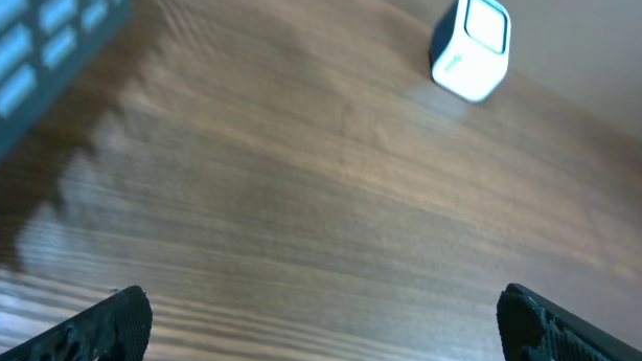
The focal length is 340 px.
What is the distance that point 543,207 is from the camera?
1.339 feet

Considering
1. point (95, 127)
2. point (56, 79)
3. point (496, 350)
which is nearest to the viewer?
point (56, 79)

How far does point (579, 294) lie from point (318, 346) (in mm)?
309

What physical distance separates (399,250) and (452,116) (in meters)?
0.232

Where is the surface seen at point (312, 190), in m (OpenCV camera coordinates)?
(-0.007, 0.008, 0.268)

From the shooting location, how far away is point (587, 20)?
54.3 centimetres

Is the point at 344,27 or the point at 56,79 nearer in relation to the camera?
the point at 56,79

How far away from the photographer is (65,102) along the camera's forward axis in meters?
0.220

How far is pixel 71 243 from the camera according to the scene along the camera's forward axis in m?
0.180

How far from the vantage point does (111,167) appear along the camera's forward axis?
8.28 inches

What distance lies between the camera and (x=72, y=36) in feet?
0.607

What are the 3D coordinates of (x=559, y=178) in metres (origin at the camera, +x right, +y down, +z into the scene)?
(0.339, -0.003, 0.471)

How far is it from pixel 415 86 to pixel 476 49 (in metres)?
0.088

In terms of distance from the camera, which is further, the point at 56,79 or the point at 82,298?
the point at 56,79

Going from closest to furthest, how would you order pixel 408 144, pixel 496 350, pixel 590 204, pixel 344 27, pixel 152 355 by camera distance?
pixel 152 355
pixel 496 350
pixel 408 144
pixel 344 27
pixel 590 204

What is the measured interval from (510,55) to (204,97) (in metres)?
0.569

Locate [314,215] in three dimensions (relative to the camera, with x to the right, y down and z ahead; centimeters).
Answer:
(-0.5, 2.6, 25.7)

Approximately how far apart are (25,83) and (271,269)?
160 mm

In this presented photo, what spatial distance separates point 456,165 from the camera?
0.373 metres

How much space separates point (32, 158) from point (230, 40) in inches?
7.62

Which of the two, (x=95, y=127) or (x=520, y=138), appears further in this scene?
(x=520, y=138)

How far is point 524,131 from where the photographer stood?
50.2cm

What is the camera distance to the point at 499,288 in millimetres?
301
